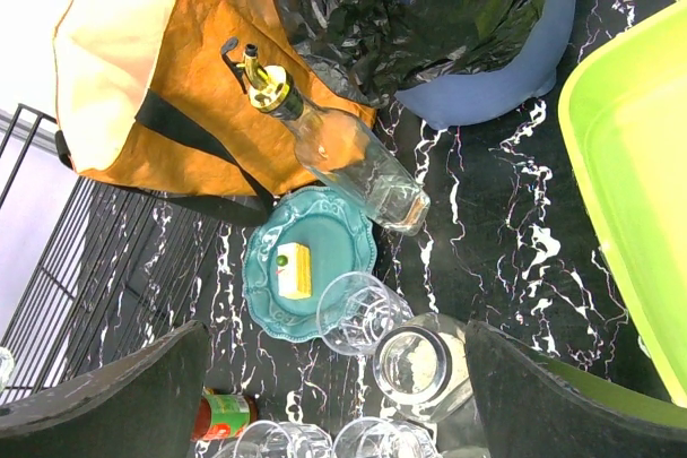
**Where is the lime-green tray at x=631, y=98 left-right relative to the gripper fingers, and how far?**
28.0 cm right

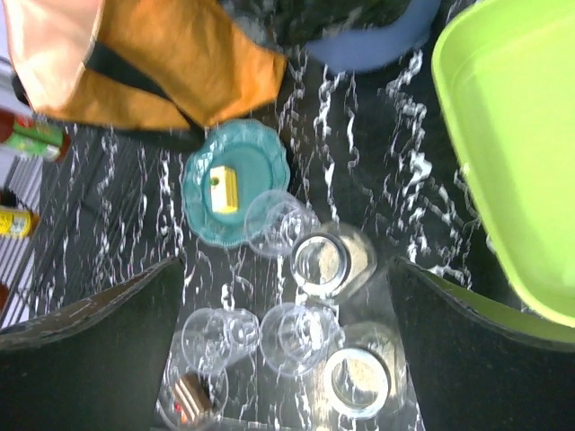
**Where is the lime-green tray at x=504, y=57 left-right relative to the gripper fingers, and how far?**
26.8 cm right

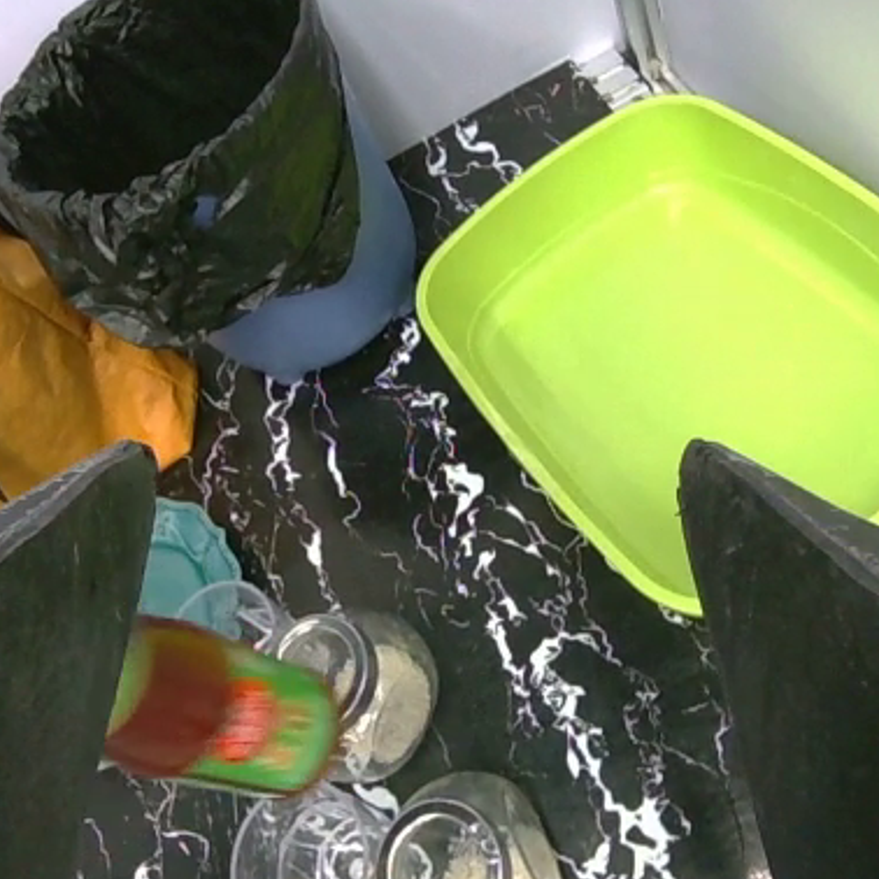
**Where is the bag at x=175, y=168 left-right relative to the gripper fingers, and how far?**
14.4 cm left

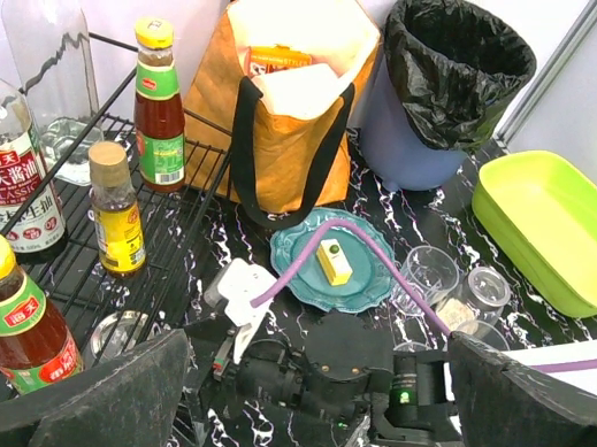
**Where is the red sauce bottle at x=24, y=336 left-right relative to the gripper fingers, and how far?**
19.4 cm left

